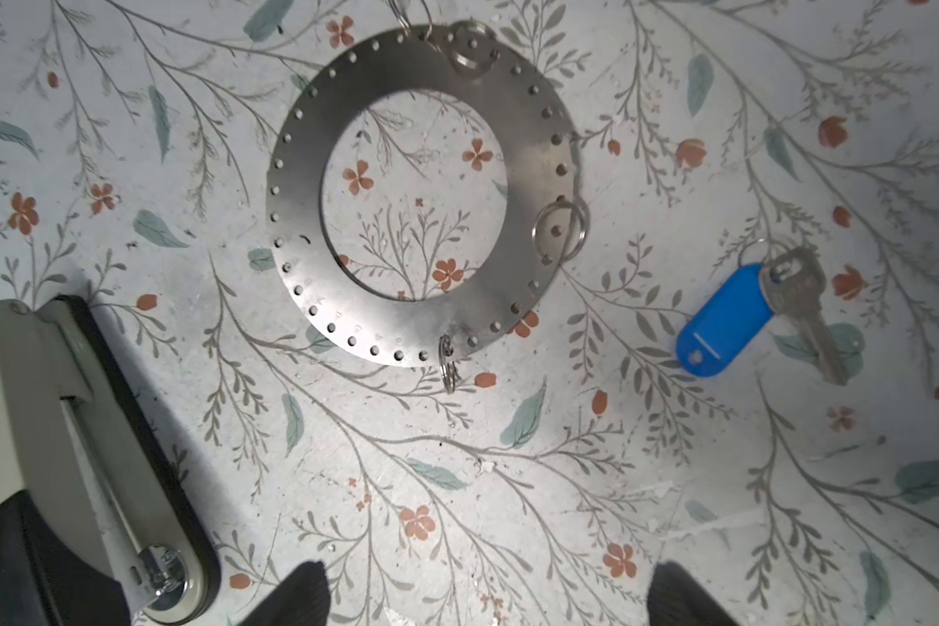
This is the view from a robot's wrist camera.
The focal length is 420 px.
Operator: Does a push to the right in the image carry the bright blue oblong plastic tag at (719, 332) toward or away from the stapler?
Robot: Away from.
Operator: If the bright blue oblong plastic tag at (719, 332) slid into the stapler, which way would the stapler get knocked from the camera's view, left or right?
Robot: Left.
